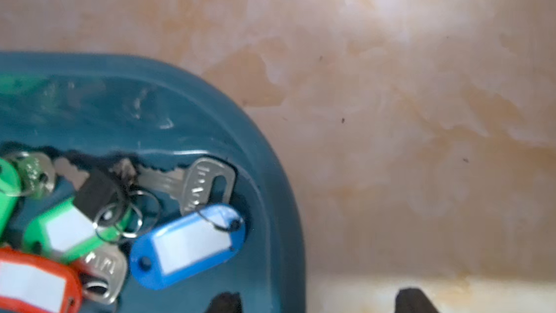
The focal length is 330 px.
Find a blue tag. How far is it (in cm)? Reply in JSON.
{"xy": [195, 243], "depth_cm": 13.4}
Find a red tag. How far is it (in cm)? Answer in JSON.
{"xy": [27, 284], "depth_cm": 13.1}
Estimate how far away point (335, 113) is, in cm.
14.7
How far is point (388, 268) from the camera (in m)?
0.137
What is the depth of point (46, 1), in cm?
15.8
